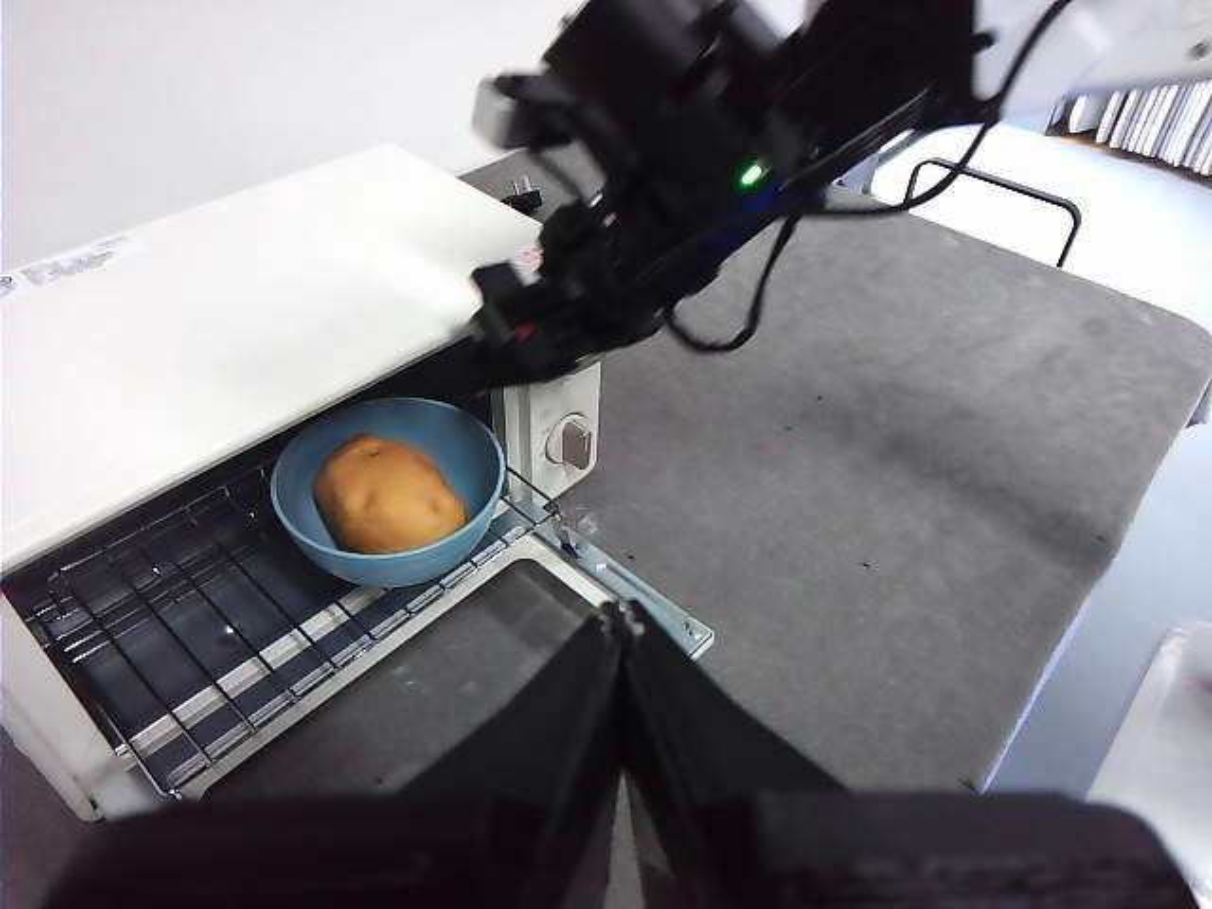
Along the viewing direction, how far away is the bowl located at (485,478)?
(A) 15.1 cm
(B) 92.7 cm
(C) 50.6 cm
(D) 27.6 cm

(C) 50.6 cm

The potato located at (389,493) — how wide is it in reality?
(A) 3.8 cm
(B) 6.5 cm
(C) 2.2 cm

(B) 6.5 cm

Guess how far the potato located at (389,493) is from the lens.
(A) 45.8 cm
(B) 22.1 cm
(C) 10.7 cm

(A) 45.8 cm

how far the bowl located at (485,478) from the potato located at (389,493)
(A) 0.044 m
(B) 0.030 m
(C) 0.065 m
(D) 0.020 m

(C) 0.065 m

